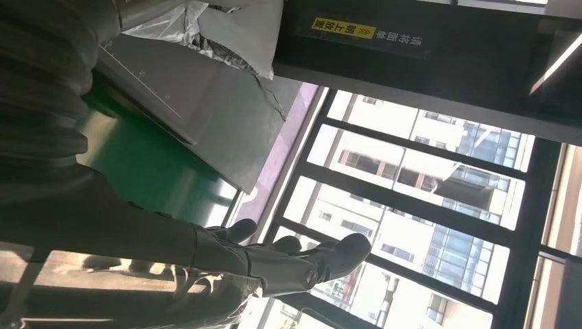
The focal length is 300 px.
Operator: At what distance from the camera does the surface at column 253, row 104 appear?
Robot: ~617 mm
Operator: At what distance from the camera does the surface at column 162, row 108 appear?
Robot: ~381 mm
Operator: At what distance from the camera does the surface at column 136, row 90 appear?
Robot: ~339 mm
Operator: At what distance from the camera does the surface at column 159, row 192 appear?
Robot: ~503 mm
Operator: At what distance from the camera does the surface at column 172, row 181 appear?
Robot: ~524 mm
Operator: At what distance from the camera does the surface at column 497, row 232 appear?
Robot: ~1784 mm
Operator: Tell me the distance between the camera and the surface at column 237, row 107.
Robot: ~570 mm
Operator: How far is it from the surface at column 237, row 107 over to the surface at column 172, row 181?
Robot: ~182 mm
